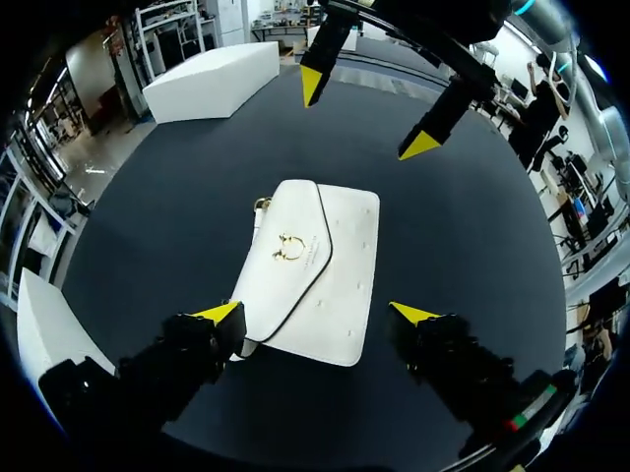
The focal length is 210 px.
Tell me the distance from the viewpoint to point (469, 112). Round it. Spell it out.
twenty-five inches

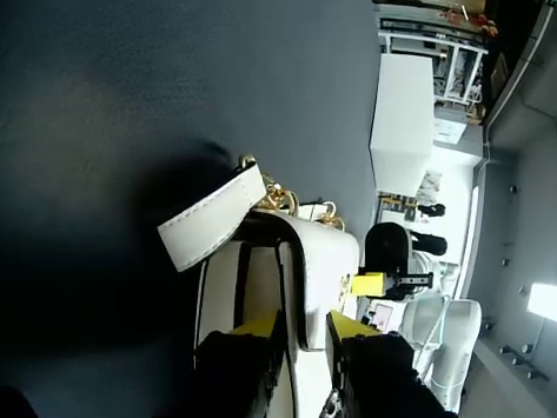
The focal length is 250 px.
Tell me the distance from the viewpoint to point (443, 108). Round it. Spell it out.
one hundred thirty-eight inches

